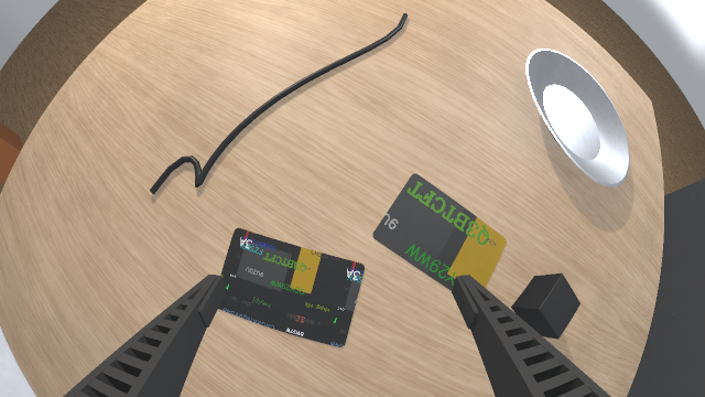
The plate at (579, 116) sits 0.221 m from the camera.
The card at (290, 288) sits 0.158 m from the camera.
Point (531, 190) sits 0.192 m from the camera.
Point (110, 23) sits 1.072 m from the camera.
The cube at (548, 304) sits 0.135 m from the camera.
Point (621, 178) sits 0.181 m from the camera.
